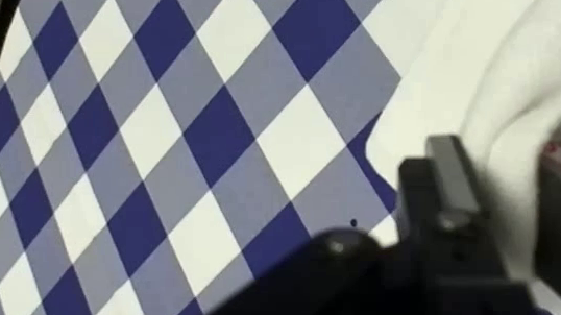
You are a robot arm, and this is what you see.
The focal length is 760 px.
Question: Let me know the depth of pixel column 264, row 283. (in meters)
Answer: 0.113 meters

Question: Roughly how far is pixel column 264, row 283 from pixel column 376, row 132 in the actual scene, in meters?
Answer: 0.246 meters

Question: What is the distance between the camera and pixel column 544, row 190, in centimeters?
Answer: 14.4 centimeters

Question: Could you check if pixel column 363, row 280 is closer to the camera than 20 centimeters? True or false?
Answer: true

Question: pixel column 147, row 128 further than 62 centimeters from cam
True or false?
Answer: false

